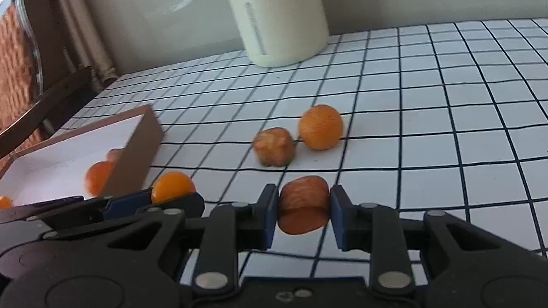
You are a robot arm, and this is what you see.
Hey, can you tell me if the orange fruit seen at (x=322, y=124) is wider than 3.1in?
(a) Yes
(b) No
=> b
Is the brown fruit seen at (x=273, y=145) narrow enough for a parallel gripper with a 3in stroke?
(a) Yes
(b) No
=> a
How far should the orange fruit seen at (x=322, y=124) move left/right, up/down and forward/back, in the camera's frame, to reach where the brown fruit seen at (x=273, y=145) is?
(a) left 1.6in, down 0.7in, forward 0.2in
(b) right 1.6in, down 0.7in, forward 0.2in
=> a
